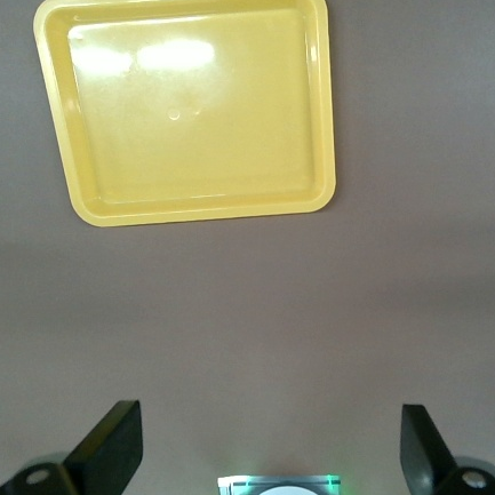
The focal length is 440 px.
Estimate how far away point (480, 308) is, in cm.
63.0
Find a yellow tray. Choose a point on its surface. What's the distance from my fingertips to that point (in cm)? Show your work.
Where the fingertips would meet: at (275, 412), depth ≈ 16.4 cm
Yellow tray: at (191, 97), depth ≈ 54.6 cm
Forward = object depth - fingertip depth = 54.6 - 16.4 = 38.2 cm
Right of the fingertips ≈ -12.9 cm
Down from the fingertips ≈ -25.0 cm
Distance = √(forward² + right² + down²) = √(38.2² + (-12.9)² + (-25.0)²) = 47.4 cm
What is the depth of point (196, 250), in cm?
60.2
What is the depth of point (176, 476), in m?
0.71
